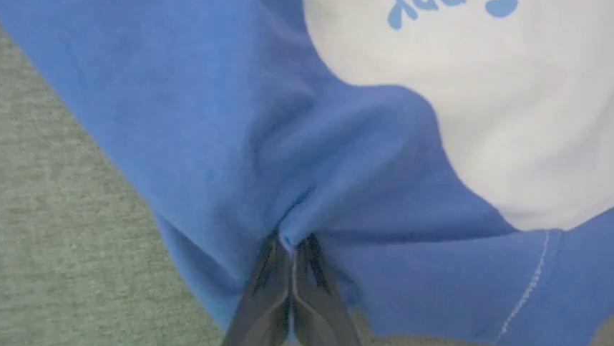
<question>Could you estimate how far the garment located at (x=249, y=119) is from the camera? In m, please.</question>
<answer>0.090</answer>
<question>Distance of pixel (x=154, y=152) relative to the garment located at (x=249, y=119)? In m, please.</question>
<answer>0.026</answer>
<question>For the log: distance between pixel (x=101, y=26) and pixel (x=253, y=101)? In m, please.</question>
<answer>0.045</answer>
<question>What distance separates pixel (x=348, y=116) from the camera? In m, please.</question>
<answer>0.101</answer>
